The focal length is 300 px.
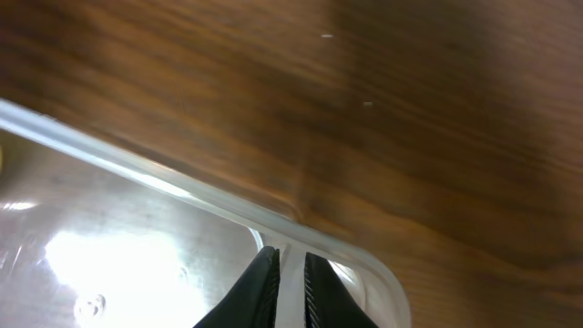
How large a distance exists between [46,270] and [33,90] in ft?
0.303

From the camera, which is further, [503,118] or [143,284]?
[503,118]

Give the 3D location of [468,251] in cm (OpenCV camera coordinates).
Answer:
(11.6, 5.7, 18.9)

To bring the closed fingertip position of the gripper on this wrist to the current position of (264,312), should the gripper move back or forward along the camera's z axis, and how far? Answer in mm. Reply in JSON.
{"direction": "back", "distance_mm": 27}

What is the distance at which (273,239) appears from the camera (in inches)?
6.66

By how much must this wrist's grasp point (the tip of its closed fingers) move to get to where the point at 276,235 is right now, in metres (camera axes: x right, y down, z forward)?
(-0.007, 0.007, 0.075)

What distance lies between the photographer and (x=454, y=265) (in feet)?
0.617

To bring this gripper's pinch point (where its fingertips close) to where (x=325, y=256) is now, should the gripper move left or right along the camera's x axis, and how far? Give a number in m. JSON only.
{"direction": "right", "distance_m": 0.022}

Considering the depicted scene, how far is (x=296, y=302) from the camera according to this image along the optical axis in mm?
171

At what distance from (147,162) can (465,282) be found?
208mm

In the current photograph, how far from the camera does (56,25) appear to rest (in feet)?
0.492

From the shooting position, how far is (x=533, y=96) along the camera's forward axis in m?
0.194

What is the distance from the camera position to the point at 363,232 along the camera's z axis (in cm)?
17.8

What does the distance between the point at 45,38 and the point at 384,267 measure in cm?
22.5

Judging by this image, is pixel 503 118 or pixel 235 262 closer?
pixel 235 262

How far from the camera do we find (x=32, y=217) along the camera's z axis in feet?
0.491

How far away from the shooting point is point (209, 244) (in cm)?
16.4

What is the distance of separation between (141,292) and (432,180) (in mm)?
181

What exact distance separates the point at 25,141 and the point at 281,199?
13.5 centimetres

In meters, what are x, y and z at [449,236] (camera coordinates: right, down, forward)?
(0.102, 0.047, 0.187)

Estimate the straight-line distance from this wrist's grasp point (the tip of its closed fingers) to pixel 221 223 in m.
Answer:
0.079

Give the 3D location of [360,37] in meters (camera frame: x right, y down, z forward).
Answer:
(0.042, -0.074, 0.175)

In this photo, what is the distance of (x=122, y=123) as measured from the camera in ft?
0.511

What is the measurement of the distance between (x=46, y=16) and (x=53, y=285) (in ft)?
0.453
